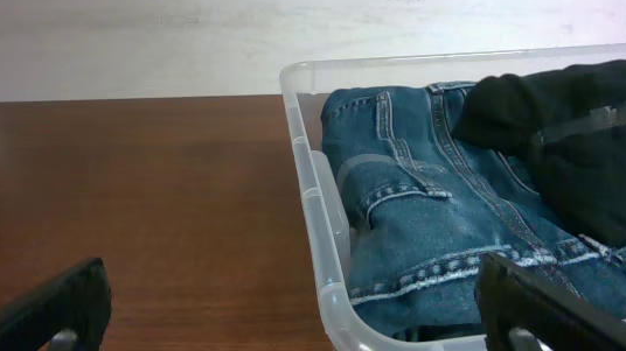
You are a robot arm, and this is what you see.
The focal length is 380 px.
[request] how far do I still have to push forward to be even with the blue garment near column 443, row 204
Round it.
[reply] 10 centimeters
[request] How far left or right should I steer the arm to line up with the dark garment near column 596, row 168? Round it.
[reply] right 18 centimeters
[request] Estimate the left/right move needed to align the gripper with the blue garment near column 443, row 204. Round it.
[reply] right 8 centimeters
[request] How far forward is the dark garment near column 596, row 168, measured from the fingertips along where the gripper points? Round it.
[reply] 12 centimeters
